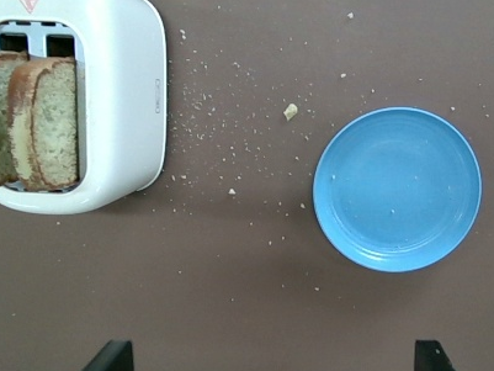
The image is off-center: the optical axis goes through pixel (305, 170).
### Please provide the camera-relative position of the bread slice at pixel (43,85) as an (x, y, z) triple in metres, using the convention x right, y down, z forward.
(-0.203, -0.066, 0.367)

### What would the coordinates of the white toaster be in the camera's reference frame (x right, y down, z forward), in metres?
(-0.227, -0.139, 0.405)

